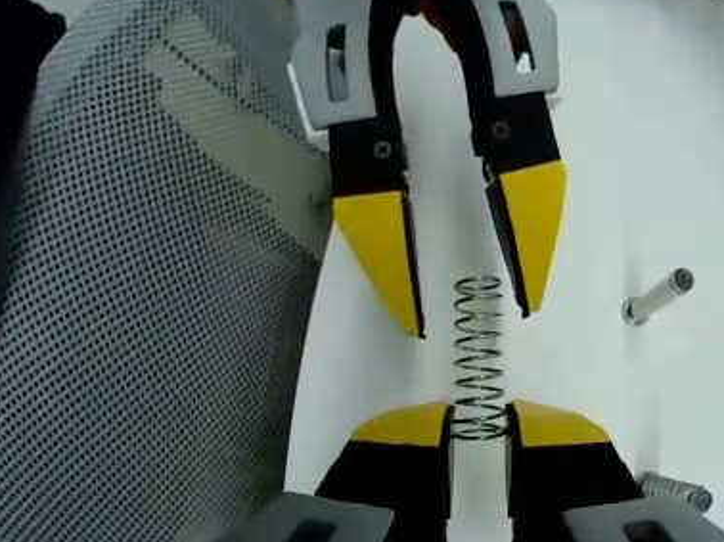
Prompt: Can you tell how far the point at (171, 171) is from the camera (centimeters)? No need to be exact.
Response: I'd estimate 19cm.

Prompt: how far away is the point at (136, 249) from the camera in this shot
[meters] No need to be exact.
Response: That's 0.18m.

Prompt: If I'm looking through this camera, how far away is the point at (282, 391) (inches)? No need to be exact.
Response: 10in from the camera.

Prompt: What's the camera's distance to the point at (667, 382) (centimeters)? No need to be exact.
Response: The depth is 17cm.

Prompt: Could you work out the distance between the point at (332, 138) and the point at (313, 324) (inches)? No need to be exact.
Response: Roughly 5in.

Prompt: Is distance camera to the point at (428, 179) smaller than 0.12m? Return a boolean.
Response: False

